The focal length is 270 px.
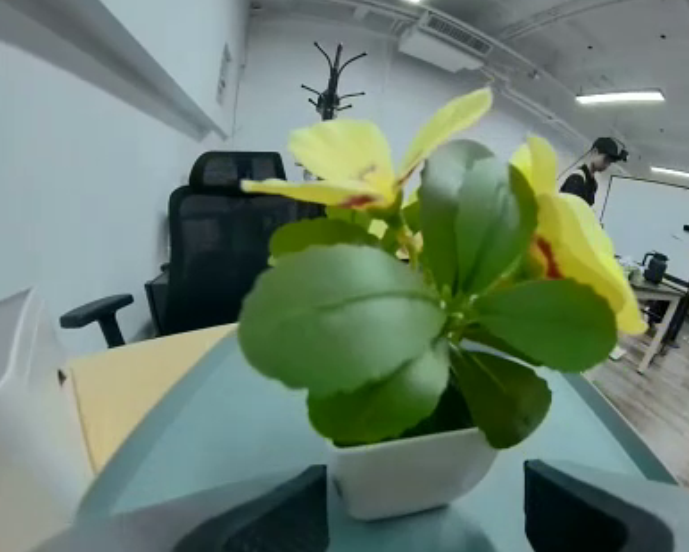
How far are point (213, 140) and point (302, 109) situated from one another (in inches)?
45.73

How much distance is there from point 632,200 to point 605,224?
0.420m

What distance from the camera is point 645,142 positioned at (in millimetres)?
3590

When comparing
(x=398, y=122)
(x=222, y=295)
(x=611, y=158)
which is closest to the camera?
(x=222, y=295)

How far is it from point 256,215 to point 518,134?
487.8 cm

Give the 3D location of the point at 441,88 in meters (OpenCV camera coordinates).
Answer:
(1.216, -2.792, 3.542)

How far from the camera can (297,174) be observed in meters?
3.609

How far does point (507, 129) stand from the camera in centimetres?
389.1

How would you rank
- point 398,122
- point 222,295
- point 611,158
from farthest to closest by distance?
point 398,122, point 611,158, point 222,295

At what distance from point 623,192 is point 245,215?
11.726ft

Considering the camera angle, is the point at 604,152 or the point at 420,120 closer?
the point at 604,152

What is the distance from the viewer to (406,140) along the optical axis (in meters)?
3.706

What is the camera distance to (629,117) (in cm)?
318.2

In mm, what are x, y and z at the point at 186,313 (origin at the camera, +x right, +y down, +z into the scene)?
(-578, 114, 976)

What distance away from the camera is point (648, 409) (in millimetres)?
893

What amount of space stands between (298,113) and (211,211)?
2942mm

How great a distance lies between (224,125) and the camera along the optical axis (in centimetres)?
282.0

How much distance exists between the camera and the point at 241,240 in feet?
3.355

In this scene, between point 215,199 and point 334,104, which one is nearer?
point 215,199

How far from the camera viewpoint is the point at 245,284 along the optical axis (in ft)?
3.298

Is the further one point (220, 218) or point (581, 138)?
point (581, 138)

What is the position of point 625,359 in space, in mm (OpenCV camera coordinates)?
(2474, 644, 1503)

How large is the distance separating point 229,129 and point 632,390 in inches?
182.07
